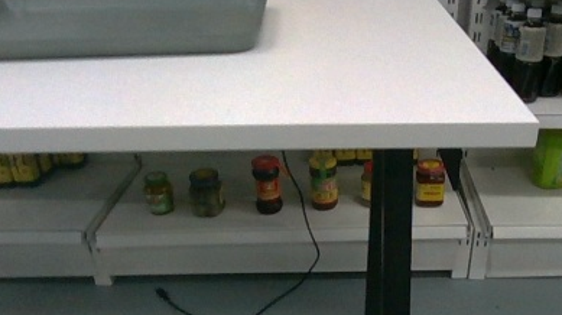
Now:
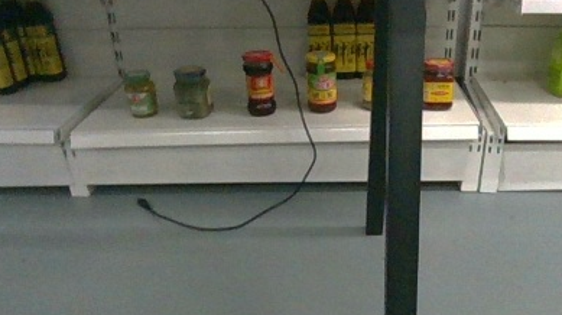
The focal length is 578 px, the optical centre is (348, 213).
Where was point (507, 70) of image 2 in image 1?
[495, 155]
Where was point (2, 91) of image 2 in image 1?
[30, 184]
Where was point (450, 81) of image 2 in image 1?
[440, 182]
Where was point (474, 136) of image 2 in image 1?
[463, 235]
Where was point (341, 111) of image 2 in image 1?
[342, 207]
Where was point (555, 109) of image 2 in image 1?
[538, 202]
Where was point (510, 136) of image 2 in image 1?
[496, 235]
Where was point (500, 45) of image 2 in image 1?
hidden
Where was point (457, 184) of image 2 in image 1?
[447, 272]
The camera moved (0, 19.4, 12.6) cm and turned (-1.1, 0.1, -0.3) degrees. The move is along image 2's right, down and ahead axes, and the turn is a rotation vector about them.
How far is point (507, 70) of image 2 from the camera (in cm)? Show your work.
Same point in image 1: (495, 155)
Lens distortion: small
Corrected for the turn = (495, 155) rotated by (1.1, -0.1, 0.3) degrees = (495, 145)
Shift in y = 145 − 70 = 75 px
Pixels from centre = 145 − 213 = -68 px
Depth = (focal length × move down − pixels from centre × move ahead) / shift = (578 × 19.4 − (-68) × 12.6) / 75 = (11213.2 − (-856.8)) / 75 = 12070 / 75 = 160.9 cm
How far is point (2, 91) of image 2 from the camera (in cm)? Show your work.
Same point in image 1: (30, 184)
Lens distortion: small
Corrected for the turn = (30, 184) rotated by (1.1, -0.1, 0.3) degrees = (28, 171)
Shift in y = 171 − 91 = 80 px
Pixels from centre = 171 − 213 = -42 px
Depth = (focal length × move down − pixels from centre × move ahead) / shift = (578 × 19.4 − (-42) × 12.6) / 80 = (11213.2 − (-529.2)) / 80 = 11742.4 / 80 = 146.8 cm
